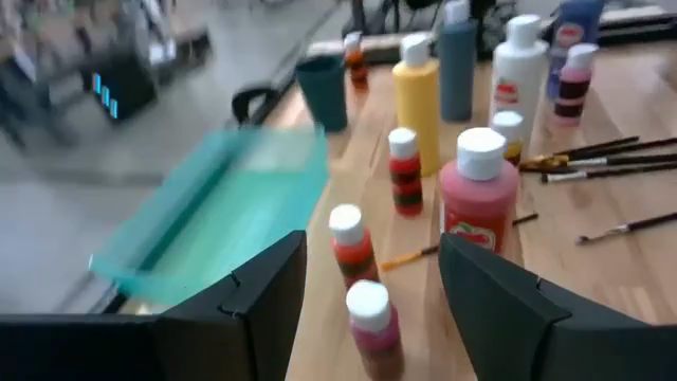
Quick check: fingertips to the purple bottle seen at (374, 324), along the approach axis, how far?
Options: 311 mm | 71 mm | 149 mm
71 mm
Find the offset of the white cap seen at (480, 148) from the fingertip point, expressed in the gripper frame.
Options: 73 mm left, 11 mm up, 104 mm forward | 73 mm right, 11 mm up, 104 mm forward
73 mm right, 11 mm up, 104 mm forward
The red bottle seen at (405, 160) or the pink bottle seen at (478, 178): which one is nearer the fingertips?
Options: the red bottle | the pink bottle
the pink bottle
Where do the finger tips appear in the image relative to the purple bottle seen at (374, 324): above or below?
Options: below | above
above
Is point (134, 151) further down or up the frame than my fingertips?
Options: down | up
up
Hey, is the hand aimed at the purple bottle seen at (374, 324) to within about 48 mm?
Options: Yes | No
No
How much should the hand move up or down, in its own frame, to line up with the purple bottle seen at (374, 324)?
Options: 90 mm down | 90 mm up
90 mm down
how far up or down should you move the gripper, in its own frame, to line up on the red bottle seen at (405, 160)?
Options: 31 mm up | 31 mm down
31 mm down
